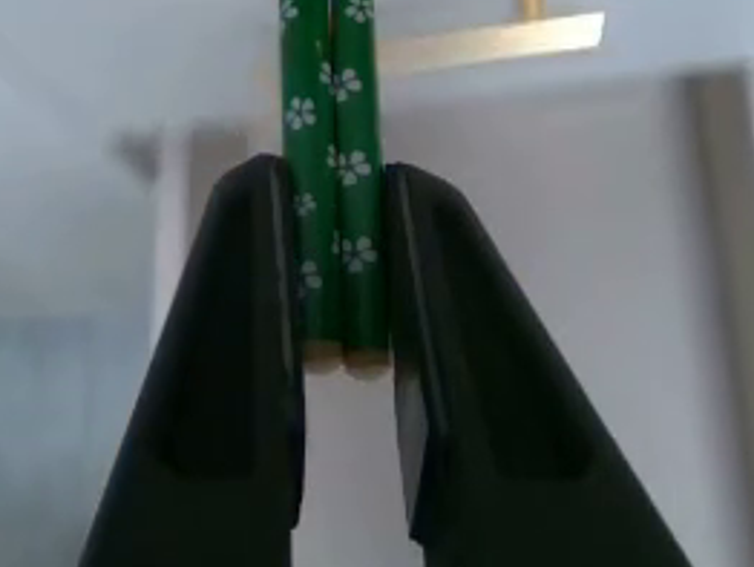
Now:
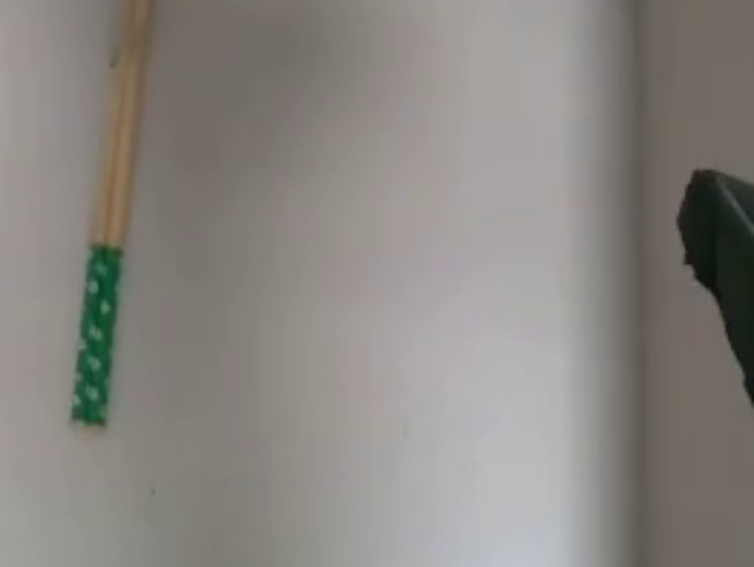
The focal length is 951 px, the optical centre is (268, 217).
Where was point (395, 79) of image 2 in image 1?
[563, 267]
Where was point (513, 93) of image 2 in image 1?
[642, 269]
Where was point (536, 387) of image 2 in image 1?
[683, 458]
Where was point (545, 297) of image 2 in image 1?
[682, 399]
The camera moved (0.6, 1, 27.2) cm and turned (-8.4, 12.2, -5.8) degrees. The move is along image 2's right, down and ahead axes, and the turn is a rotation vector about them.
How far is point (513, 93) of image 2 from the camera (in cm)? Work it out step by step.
Same point in image 1: (642, 269)
Lens distortion: small
Without the rotation = (642, 269) rotated by (8.4, -12.2, 5.8) degrees = (423, 156)
Parallax in x = 423 - 513 = -90 px
Pixels from centre = 423 - 268 = 155 px
Depth = (focal length * move right - pixels from centre * move ahead) / parallax = (951 * 0.6 - 155 * 27.2) / (-90) = (570.6 - 4216) / (-90) = -3645.4 / (-90) = 40.5 cm
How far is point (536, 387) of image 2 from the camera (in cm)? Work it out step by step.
Same point in image 1: (683, 458)
Lens distortion: small
Without the rotation = (683, 458) rotated by (8.4, -12.2, 5.8) degrees = (435, 331)
Parallax in x = 435 - 536 = -101 px
Pixels from centre = 435 - 268 = 167 px
Depth = (focal length * move right - pixels from centre * move ahead) / parallax = (951 * 0.6 - 167 * 27.2) / (-101) = (570.6 - 4542.4) / (-101) = -3971.8 / (-101) = 39.3 cm
